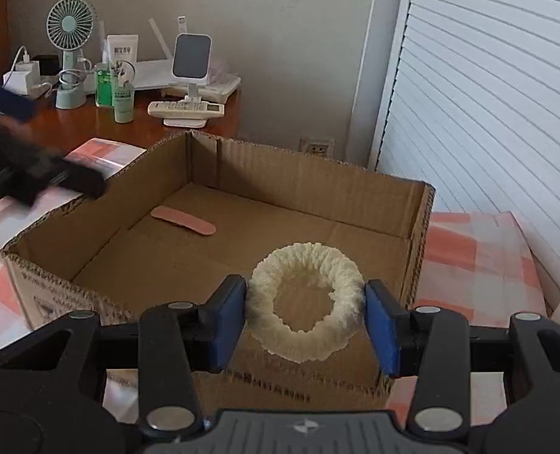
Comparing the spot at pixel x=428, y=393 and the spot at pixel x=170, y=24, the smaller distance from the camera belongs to the spot at pixel x=428, y=393.
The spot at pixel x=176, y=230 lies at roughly forty-one centimetres from the camera.
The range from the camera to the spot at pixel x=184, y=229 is forty-one centimetres.
